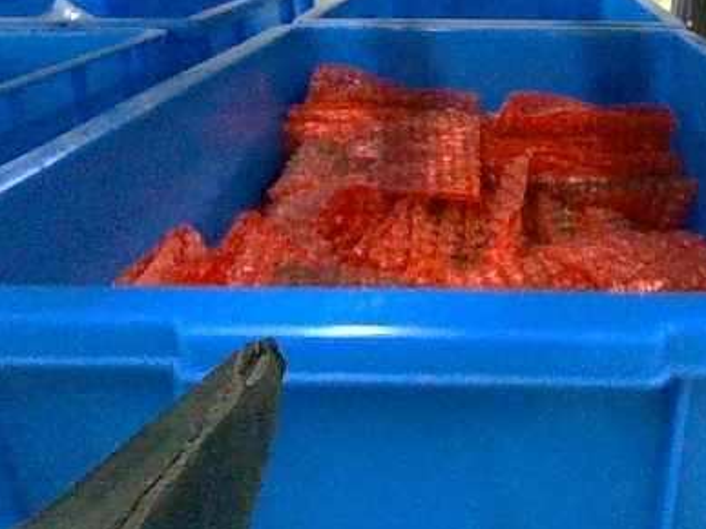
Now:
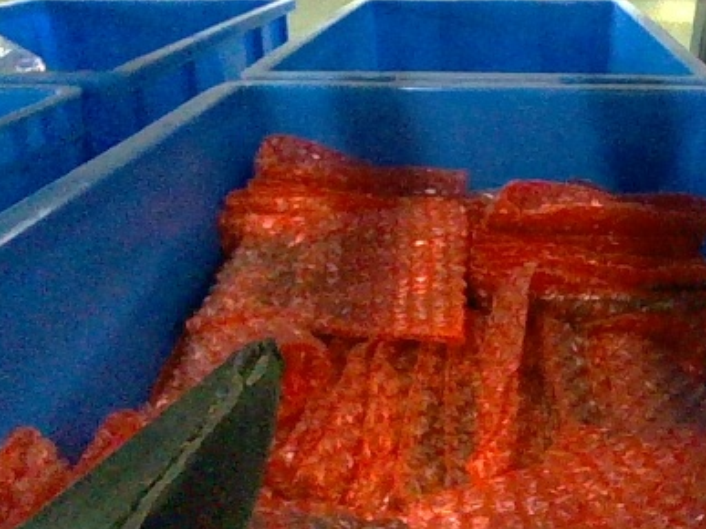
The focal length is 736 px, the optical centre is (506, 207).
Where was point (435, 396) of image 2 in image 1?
[459, 237]
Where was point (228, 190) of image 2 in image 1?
[289, 105]
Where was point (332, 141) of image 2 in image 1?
[371, 69]
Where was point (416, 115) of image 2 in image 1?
[438, 50]
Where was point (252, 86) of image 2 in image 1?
[306, 28]
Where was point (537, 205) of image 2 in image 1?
[534, 111]
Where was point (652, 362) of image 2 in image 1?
[624, 226]
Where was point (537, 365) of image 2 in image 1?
[533, 225]
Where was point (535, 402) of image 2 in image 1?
[532, 243]
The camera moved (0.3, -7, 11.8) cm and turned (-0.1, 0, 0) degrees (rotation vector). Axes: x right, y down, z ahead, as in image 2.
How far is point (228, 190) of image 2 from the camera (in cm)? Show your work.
Same point in image 1: (289, 105)
Lens distortion: small
Corrected for the turn = (289, 105) rotated by (0.1, 0, 0) degrees = (289, 104)
Disparity in y = 104 - 190 = -86 px
Pixels from centre = 104 - 207 = -103 px
Depth = (focal length * move down - pixels from centre * move ahead) / disparity = (736 * (-7) - (-103) * 11.8) / (-86) = (-5152 - (-1215.4)) / (-86) = -3936.6 / (-86) = 45.8 cm
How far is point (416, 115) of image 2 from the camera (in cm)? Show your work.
Same point in image 1: (438, 50)
Lens distortion: small
Corrected for the turn = (438, 50) rotated by (0.1, 0, 0) degrees = (438, 49)
Disparity in y = 49 - 115 = -66 px
Pixels from centre = 49 - 207 = -158 px
Depth = (focal length * move down - pixels from centre * move ahead) / disparity = (736 * (-7) - (-158) * 11.8) / (-66) = (-5152 - (-1864.4)) / (-66) = -3287.6 / (-66) = 49.8 cm
